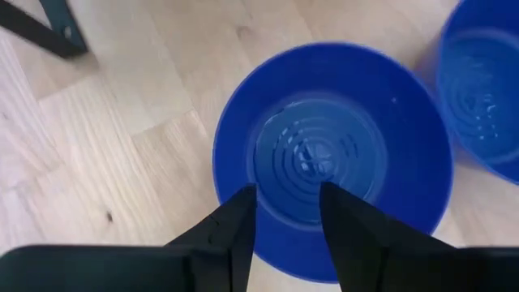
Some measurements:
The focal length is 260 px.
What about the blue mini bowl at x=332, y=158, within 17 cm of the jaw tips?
Yes
